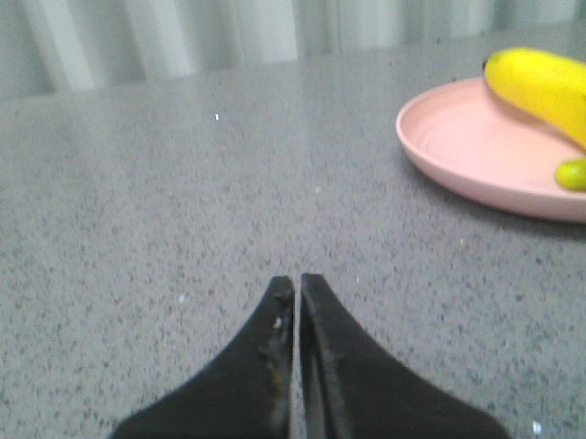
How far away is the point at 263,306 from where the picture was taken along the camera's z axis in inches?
3.69

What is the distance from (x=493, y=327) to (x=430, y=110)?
21.0 cm

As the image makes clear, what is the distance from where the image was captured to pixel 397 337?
187 mm

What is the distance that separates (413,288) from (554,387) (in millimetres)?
67

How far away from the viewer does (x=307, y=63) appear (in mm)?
627

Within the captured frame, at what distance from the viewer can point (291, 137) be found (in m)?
0.396

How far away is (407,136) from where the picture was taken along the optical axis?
317 millimetres

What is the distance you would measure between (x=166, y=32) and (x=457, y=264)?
0.551 m

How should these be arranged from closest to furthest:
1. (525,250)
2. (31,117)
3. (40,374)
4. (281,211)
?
(40,374) → (525,250) → (281,211) → (31,117)

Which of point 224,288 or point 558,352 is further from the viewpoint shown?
point 224,288

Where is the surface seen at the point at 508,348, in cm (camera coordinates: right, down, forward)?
(8.3, 5.7, 17.6)

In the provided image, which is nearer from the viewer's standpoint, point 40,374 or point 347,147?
point 40,374

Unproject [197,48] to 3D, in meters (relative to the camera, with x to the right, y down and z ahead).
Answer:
(-0.138, -0.220, 0.649)

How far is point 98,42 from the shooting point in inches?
24.78

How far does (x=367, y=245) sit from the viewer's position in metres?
0.244

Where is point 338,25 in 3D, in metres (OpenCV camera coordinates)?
(0.065, -0.257, 0.661)

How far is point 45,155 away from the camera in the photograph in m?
0.430

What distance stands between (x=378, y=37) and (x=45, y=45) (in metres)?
0.465

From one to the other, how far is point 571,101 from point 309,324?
278 mm

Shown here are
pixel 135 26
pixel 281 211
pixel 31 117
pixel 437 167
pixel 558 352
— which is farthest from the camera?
pixel 135 26

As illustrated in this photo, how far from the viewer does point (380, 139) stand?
1.204ft

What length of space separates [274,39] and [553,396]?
593 mm
